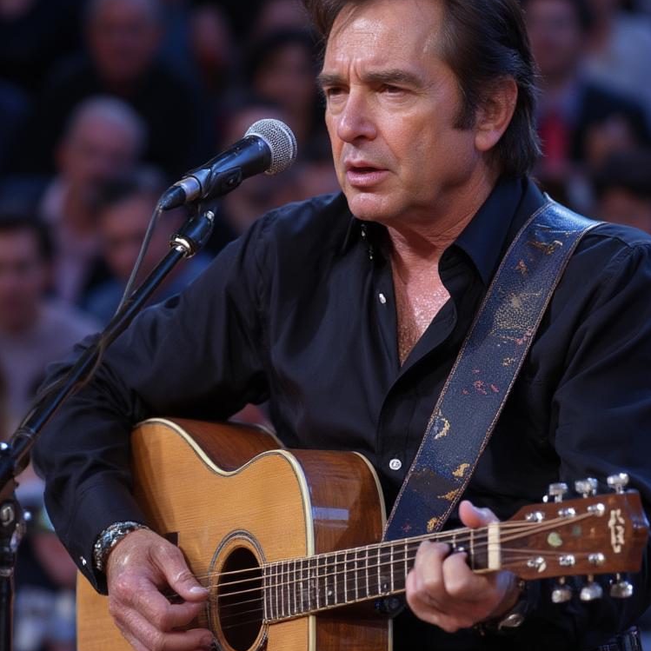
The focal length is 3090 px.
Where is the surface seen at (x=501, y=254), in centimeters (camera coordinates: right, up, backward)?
(34, 14, -602)

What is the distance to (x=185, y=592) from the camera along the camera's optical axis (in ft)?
19.8

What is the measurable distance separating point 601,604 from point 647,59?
1268 cm

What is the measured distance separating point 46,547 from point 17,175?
5977 millimetres

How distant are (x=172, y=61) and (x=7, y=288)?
449 cm

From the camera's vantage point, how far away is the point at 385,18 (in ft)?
20.0

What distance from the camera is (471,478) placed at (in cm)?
566

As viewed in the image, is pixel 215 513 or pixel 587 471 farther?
pixel 215 513

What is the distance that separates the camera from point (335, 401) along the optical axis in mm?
6160

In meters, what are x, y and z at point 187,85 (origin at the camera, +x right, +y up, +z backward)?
(-0.78, 1.35, -17.41)

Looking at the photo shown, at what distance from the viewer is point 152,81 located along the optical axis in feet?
57.2

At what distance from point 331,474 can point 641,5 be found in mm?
13415

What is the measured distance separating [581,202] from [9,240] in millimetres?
2666

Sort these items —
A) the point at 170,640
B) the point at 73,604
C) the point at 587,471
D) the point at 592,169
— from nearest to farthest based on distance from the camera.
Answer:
the point at 587,471 → the point at 170,640 → the point at 73,604 → the point at 592,169

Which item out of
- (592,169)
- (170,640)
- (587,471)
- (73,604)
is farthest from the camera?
(592,169)

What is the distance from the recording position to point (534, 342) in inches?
224

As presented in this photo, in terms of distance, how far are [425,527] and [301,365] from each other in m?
0.89

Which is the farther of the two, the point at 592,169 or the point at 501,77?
the point at 592,169

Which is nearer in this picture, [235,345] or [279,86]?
[235,345]

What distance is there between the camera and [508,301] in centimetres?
581

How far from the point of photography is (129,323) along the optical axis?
5.88 m

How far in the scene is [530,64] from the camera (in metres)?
6.34

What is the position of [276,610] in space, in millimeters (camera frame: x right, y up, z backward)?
(-90, -529, -5720)
